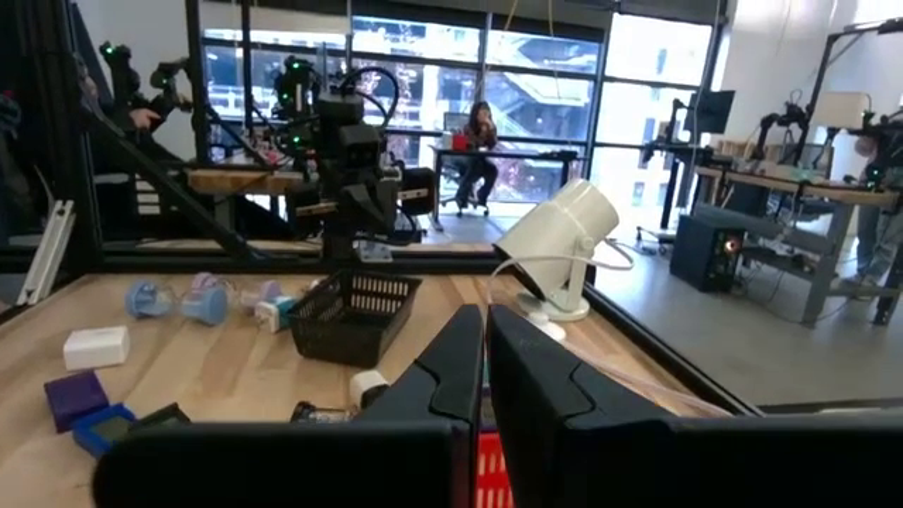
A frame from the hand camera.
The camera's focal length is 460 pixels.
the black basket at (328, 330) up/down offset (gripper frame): down 0.186m
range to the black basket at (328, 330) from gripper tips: 0.386m
